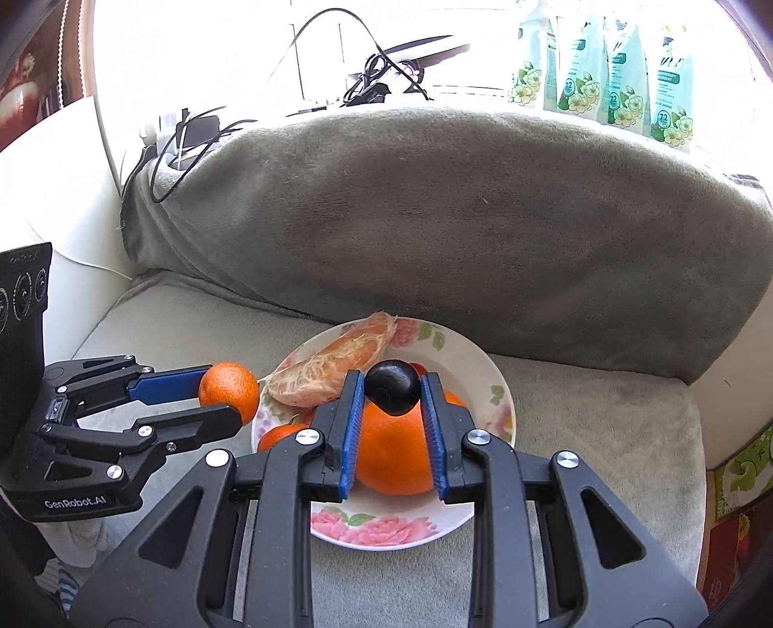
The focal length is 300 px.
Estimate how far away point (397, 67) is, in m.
0.215
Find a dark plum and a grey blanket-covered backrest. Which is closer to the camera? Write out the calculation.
Dark plum: pixel (391, 386), depth ≈ 11.6 cm
Grey blanket-covered backrest: pixel (459, 217), depth ≈ 17.7 cm
Depths: 11.6 < 17.7
Closer: dark plum
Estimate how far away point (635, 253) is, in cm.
14.0
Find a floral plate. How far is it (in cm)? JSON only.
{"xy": [488, 381], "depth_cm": 19.7}
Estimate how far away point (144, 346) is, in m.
0.292
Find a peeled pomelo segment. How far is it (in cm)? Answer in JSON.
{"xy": [328, 372], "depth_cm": 18.4}
